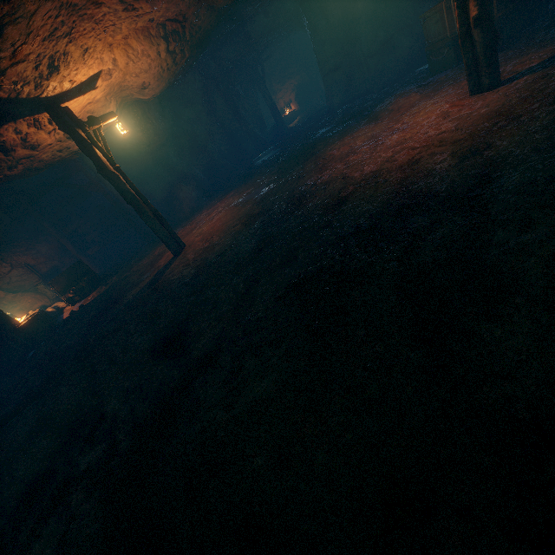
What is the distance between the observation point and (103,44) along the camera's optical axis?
280 inches

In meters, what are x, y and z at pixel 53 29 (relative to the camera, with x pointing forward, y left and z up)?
(5.26, 4.25, 4.71)

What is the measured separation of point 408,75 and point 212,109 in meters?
10.1

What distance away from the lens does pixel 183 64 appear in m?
10.0

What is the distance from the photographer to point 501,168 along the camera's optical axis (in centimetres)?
365

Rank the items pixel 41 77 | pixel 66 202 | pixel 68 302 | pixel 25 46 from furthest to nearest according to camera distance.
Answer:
1. pixel 66 202
2. pixel 68 302
3. pixel 41 77
4. pixel 25 46

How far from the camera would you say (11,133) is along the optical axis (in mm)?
7133

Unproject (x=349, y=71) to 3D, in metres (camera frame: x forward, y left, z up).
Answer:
(13.10, -3.38, 9.72)

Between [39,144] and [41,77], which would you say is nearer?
[41,77]

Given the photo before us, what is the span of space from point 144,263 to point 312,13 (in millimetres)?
12797

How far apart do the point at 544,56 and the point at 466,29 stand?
176 centimetres

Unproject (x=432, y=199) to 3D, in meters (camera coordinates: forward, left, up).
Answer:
(4.00, -2.23, 1.12)

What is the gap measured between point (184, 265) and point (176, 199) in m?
7.44

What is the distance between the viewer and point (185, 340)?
455 cm

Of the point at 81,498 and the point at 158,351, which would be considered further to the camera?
the point at 158,351

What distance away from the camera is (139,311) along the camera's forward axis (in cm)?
639

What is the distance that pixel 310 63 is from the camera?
2098 cm

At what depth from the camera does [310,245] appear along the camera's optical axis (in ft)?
15.0

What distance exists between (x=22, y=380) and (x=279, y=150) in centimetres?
1323

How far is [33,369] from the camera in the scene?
7750mm

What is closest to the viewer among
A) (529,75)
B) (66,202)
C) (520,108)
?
(520,108)

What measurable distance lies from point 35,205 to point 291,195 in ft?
43.0
